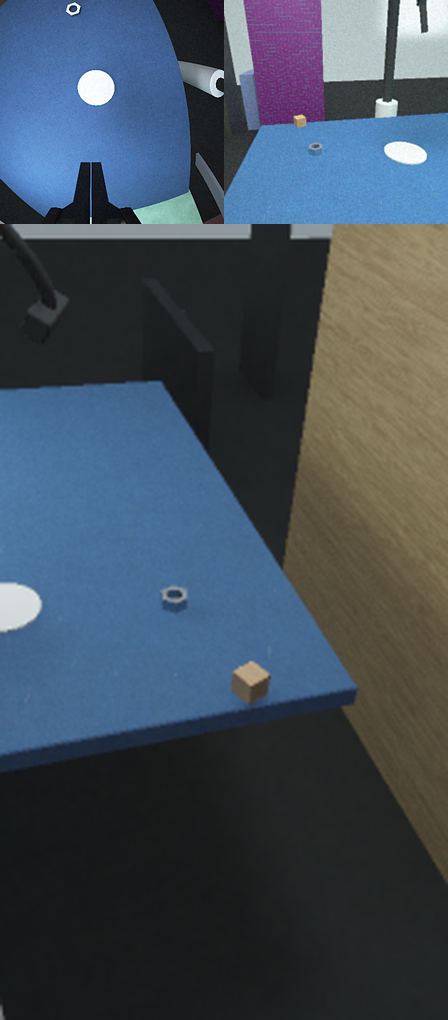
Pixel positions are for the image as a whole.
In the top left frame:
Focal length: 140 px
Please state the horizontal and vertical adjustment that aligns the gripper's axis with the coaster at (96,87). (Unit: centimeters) Right: 1.4 cm, up: 6.3 cm.
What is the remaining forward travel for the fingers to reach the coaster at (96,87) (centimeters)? Approximately 26.2 cm.
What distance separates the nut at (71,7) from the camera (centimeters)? Approximately 25.8 cm.
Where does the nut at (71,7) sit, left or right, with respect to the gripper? Left.
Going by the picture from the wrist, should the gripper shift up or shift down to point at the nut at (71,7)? Up.
